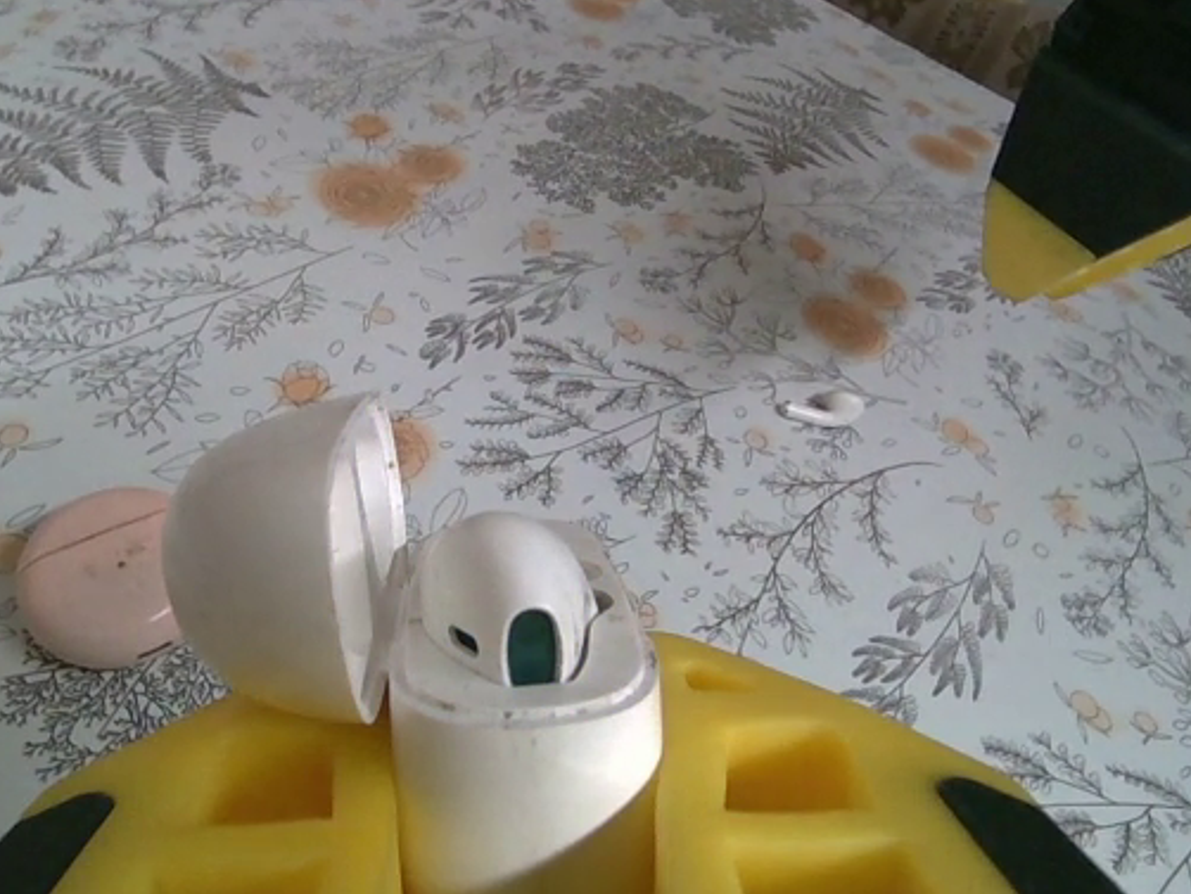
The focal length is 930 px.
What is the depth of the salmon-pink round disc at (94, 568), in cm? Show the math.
Actual span ≈ 4.6 cm
Endpoints: (89, 496), (101, 669)
Apparent span = √((101 - 89)² + (669 - 496)²) = 173 px
Depth = focal length × actual span / apparent span = 930 × 4.6 / 173 = 24.7 cm
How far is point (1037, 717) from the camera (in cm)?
28.5
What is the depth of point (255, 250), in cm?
36.6
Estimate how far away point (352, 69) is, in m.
0.483
